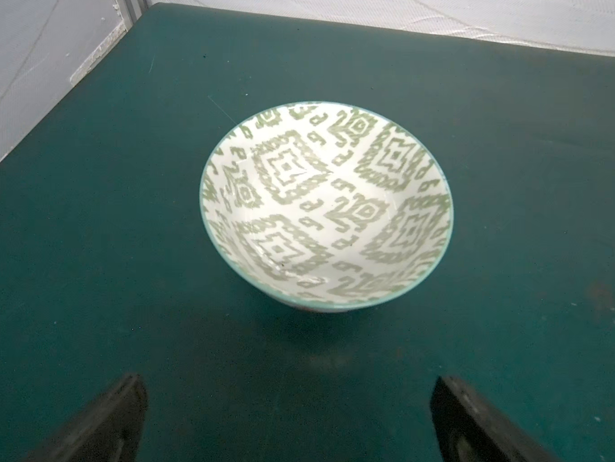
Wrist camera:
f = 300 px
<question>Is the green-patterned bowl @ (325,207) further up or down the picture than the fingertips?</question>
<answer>up</answer>
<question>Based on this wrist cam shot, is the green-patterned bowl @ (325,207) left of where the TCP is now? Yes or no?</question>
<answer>no</answer>
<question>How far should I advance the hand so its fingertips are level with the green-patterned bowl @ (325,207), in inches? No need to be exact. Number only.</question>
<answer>4</answer>
